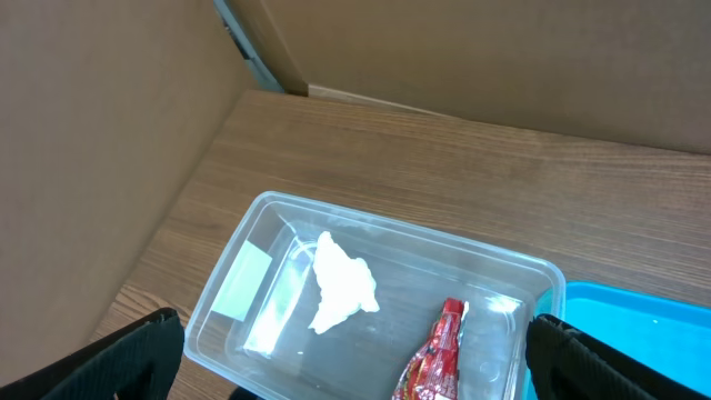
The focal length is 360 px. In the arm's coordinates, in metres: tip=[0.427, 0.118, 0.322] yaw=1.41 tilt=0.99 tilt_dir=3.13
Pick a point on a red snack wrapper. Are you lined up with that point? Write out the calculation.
Red snack wrapper: at (428, 381)
Going straight down, the gripper lands at: (418, 384)
Error right in the image ≈ 0.010 m
Error up in the image ≈ 0.003 m
Image right, in the arm's axes = (cos(yaw), sin(yaw)) = (cos(1.41), sin(1.41)) = (0.160, 0.987)
Image up, in the arm's axes = (-sin(yaw), cos(yaw)) = (-0.987, 0.160)
Move = error right * image right + error up * image up = 0.010 * (0.160, 0.987) + 0.003 * (-0.987, 0.160) = (-0.001, 0.010) m
Goal = tip + move = (0.427, 0.118) + (-0.001, 0.010) = (0.426, 0.128) m
Length of the move = sqrt((-0.001)^2 + 0.010^2) = 0.010 m
Lined up (within 0.02 m)? 0.010 < 0.02, so yes
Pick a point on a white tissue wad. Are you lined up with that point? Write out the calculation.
White tissue wad: at (344, 278)
Going straight down, the gripper lands at: (418, 384)
Error right in the image ≈ -0.071 m
Error up in the image ≈ 0.104 m
Image right, in the arm's axes = (cos(yaw), sin(yaw)) = (cos(1.41), sin(1.41)) = (0.160, 0.987)
Image up, in the arm's axes = (-sin(yaw), cos(yaw)) = (-0.987, 0.160)
Move = error right * image right + error up * image up = -0.071 * (0.160, 0.987) + 0.104 * (-0.987, 0.160) = (-0.114, -0.053) m
Goal = tip + move = (0.427, 0.118) + (-0.114, -0.053) = (0.313, 0.065) m
Length of the move = sqrt((-0.114)^2 + (-0.053)^2) = 0.126 m
Lined up (within 0.02 m)? 0.126 >= 0.02, so no
